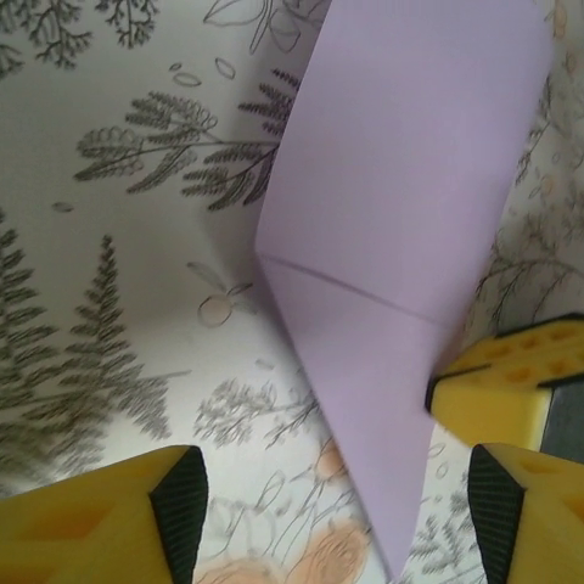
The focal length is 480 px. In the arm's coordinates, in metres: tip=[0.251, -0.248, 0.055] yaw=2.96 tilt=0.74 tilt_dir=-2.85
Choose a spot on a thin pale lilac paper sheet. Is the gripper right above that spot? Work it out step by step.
Thin pale lilac paper sheet: pixel (405, 136)
Spot straight below the gripper: (236, 406)
Error right in the picture: about 0.060 m
Error up in the picture: about 0.074 m
Picture right, in the arm's axes = (cos(yaw), sin(yaw)) = (cos(2.96), sin(2.96)) = (-0.984, 0.181)
Picture up, in the arm's axes = (-sin(yaw), cos(yaw)) = (-0.181, -0.984)
Move = error right * picture right + error up * picture up = 0.060 * (-0.984, 0.181) + 0.074 * (-0.181, -0.984) = (-0.072, -0.062) m
New position = tip + move = (0.251, -0.248) + (-0.072, -0.062) = (0.179, -0.310) m
Length of the move = sqrt((-0.072)^2 + (-0.062)^2) = 0.095 m
Lined up (within 0.02 m)? 0.095 >= 0.02, so no
